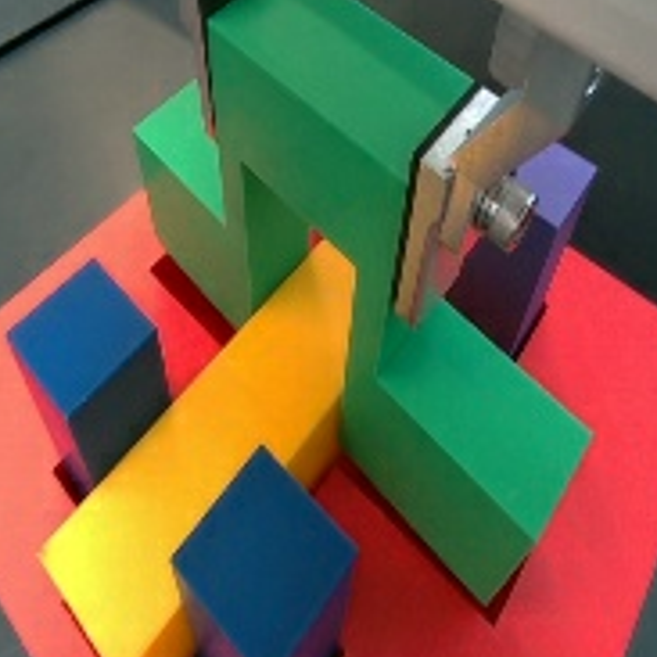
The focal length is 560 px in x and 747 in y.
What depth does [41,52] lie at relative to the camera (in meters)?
0.392

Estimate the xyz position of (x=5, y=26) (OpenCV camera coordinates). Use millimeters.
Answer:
(-235, -165, 386)

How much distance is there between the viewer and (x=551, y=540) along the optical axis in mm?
190

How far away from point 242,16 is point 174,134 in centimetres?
6.6

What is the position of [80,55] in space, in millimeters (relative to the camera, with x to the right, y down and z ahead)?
(-181, -150, 392)

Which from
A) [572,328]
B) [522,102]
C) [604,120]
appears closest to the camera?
[522,102]

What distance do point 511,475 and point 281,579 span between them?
59mm

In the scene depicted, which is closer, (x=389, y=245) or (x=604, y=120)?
(x=389, y=245)

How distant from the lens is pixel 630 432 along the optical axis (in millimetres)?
211

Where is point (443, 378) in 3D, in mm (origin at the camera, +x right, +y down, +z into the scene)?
(30, 10, 152)

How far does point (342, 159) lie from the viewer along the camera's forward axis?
0.117m

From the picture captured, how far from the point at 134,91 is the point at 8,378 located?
221 millimetres

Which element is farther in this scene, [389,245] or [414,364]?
[414,364]

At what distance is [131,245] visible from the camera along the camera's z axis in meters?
0.238

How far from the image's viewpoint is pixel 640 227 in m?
0.300

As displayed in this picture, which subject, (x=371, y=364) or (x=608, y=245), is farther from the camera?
(x=608, y=245)

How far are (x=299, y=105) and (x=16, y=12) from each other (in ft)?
1.237

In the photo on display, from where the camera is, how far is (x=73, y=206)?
322mm

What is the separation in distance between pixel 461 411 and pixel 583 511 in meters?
0.076

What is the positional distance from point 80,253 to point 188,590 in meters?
0.151

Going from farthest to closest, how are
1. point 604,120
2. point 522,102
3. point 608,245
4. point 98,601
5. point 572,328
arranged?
point 608,245
point 604,120
point 572,328
point 98,601
point 522,102

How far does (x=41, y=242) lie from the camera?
307mm

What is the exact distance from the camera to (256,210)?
0.163 meters
